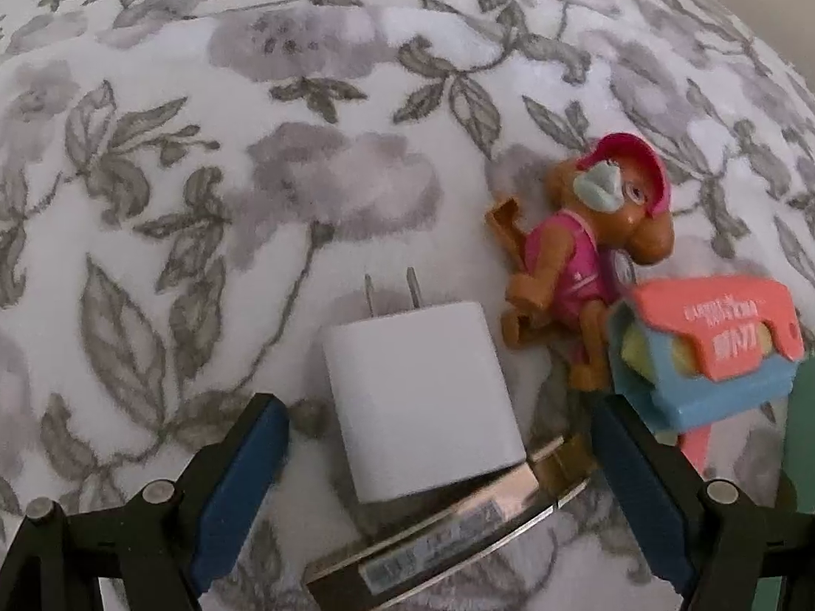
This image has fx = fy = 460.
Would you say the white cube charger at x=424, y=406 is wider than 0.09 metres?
No
